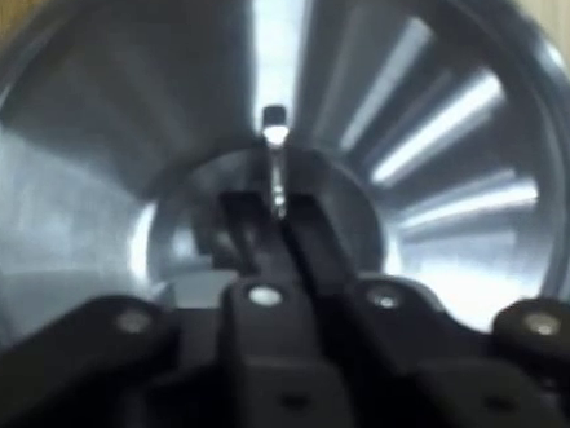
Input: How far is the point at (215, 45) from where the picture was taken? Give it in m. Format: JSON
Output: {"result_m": 0.175}
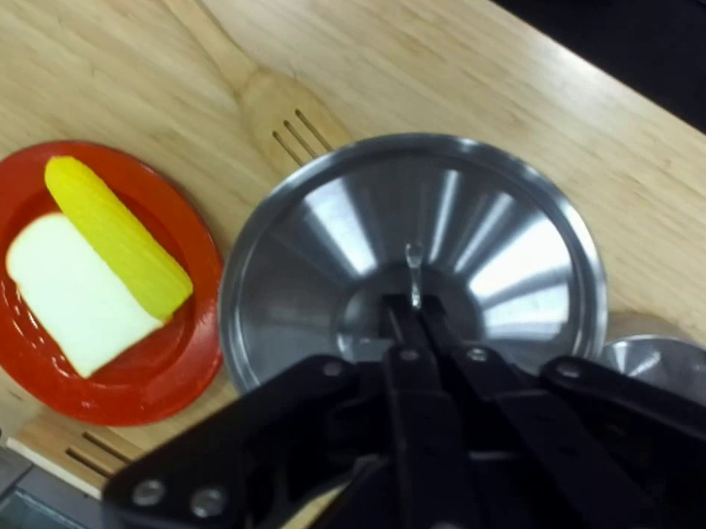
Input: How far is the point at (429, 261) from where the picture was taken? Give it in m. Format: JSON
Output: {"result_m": 0.175}
